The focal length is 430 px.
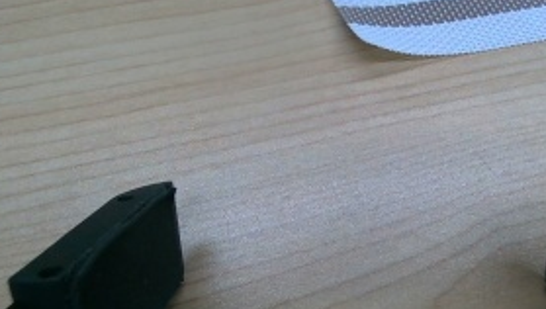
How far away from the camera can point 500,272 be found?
0.093 meters

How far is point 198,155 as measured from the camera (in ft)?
0.384

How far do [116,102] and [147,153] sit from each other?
0.021 m

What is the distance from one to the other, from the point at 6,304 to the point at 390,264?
8.8 cm

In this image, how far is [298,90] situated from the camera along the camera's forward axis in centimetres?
12.6

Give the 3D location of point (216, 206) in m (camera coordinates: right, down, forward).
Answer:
(-0.014, 0.013, 0.109)

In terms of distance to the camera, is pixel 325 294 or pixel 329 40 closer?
pixel 325 294

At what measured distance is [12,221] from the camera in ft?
0.367

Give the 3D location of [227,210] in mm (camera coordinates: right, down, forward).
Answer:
(-11, 14, 108)

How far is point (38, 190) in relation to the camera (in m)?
0.116

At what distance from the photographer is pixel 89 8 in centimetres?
15.0

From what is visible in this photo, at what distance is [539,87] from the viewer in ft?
0.393

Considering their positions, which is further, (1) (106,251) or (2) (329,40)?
(2) (329,40)

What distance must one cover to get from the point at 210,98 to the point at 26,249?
2.35 inches

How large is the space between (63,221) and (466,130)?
0.356 feet

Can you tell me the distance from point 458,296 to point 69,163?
0.342ft

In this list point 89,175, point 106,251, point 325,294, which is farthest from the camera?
point 89,175

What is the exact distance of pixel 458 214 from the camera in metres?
0.102

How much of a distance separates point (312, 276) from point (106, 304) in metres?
0.047

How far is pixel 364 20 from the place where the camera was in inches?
5.24

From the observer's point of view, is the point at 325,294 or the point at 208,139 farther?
the point at 208,139

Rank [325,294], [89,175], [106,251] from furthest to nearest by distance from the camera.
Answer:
[89,175], [325,294], [106,251]

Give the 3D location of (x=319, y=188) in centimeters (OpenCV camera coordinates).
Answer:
(1.2, 0.9, 10.9)
